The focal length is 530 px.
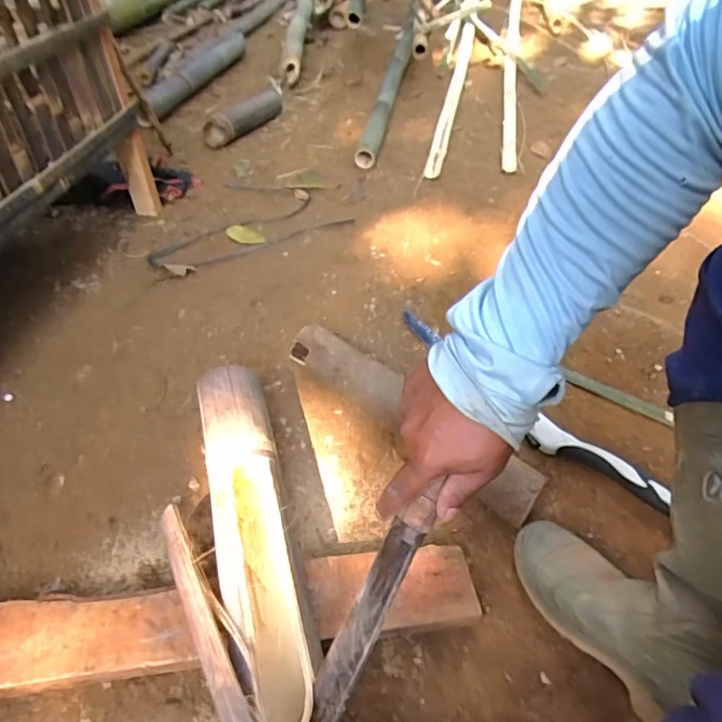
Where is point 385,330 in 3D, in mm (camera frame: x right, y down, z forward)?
(42, -53, 925)

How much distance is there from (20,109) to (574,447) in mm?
977

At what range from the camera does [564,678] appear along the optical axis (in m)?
0.56

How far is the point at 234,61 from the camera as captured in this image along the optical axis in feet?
7.73

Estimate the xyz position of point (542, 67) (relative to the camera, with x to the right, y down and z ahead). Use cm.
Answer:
(79.3, -128.3, 231.6)

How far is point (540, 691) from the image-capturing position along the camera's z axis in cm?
54.3

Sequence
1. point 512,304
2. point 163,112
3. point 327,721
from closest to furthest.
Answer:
1. point 512,304
2. point 327,721
3. point 163,112

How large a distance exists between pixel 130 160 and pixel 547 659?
1.22 metres

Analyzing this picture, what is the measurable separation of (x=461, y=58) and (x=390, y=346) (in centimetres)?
205.9

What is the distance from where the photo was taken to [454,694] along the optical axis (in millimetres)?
533

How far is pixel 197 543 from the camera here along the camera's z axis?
650 mm

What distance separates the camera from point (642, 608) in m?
0.50

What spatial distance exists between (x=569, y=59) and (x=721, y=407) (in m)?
2.45

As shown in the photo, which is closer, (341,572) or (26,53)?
(341,572)

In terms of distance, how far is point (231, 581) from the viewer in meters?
0.51

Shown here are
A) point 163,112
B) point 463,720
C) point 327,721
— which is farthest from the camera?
point 163,112

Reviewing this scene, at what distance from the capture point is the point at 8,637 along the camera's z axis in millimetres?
535

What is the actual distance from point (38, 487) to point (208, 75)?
1850 mm

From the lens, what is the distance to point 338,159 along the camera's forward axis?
152.2cm

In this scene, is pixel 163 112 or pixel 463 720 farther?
pixel 163 112

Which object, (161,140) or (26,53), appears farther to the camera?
(161,140)

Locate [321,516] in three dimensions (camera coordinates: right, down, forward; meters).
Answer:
(-0.050, 0.197, 0.670)

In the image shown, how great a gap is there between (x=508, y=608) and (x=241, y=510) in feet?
1.07
